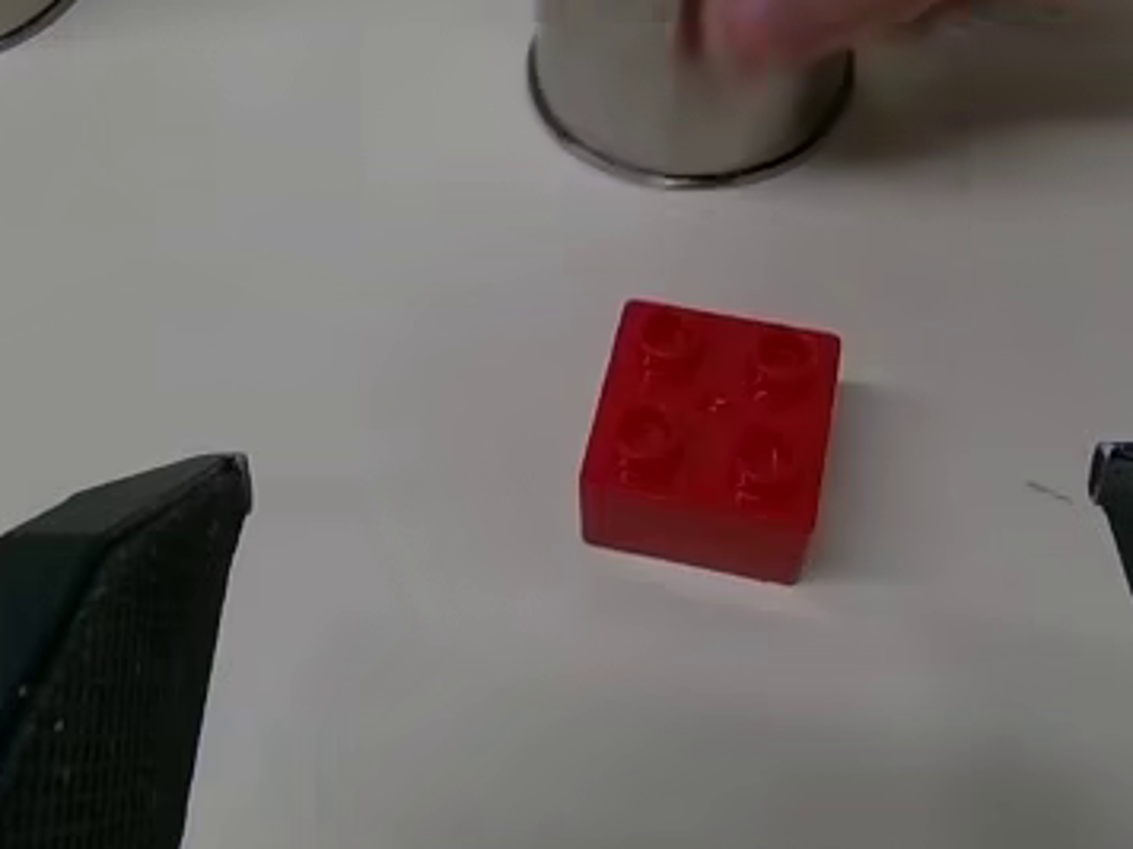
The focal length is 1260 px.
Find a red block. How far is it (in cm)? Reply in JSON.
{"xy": [714, 437], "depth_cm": 17.4}
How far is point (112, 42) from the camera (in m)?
0.249
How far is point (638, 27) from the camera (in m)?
0.203
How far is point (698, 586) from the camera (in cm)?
18.2
